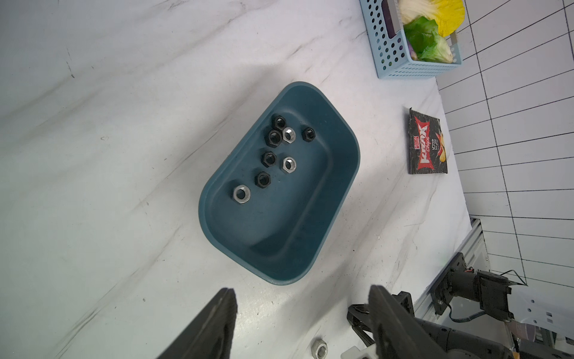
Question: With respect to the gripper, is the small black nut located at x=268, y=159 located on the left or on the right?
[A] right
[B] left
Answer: [B]

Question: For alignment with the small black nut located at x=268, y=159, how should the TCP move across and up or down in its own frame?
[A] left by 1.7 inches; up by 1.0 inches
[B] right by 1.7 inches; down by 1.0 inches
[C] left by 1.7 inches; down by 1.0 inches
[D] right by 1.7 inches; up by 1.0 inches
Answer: [C]

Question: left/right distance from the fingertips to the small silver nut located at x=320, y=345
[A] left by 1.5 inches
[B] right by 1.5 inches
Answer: [B]

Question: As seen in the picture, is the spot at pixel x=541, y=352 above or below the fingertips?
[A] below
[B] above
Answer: [A]

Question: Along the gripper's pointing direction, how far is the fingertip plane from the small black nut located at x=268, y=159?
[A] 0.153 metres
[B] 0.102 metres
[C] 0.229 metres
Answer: [C]

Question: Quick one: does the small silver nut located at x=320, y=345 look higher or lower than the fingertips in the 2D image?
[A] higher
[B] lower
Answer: [B]

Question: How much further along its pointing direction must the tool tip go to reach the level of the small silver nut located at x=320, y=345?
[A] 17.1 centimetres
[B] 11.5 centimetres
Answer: [B]

